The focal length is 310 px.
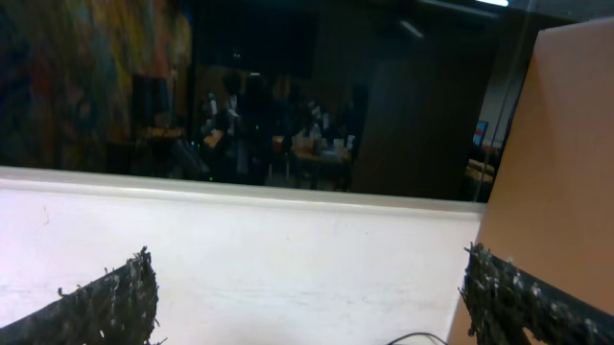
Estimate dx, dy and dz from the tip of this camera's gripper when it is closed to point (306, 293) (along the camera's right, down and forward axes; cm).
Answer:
(0.6, 24.3, 61.1)

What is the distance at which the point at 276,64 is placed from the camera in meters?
0.949

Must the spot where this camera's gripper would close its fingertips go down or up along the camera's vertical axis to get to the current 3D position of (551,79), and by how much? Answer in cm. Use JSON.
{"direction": "up", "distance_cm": 20.5}

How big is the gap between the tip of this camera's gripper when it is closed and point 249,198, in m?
0.540

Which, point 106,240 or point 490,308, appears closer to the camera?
point 490,308

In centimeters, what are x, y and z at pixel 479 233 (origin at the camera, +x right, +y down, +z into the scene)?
(41.2, 14.6, 72.7)

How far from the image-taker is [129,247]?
60.8cm

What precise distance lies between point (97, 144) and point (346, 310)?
0.750 meters

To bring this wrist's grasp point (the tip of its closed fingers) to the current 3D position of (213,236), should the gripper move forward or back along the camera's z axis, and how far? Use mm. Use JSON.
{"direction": "forward", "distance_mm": 536}

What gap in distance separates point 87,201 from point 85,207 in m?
0.012

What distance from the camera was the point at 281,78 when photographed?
3.132 feet

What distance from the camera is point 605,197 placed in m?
0.473

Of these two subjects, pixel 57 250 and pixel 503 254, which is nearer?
pixel 57 250

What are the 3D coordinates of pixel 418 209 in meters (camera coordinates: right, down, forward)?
(0.256, 0.085, 0.694)

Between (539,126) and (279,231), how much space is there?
21.48 inches

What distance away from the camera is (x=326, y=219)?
662 millimetres

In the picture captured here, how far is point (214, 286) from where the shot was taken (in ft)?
2.172

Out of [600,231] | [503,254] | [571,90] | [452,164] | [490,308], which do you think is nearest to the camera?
[490,308]

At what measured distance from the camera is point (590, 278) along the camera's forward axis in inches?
19.20

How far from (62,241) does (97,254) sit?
0.209ft

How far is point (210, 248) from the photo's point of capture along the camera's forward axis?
0.638 meters

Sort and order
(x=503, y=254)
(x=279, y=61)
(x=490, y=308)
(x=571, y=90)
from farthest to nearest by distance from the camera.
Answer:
(x=279, y=61), (x=503, y=254), (x=571, y=90), (x=490, y=308)

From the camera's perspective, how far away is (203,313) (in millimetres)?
676

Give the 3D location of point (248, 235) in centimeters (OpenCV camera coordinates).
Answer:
(-11.3, 13.2, 64.3)

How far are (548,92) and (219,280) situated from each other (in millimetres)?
743

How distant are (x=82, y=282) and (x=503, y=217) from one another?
0.874m

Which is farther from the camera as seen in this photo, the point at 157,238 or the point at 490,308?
the point at 157,238
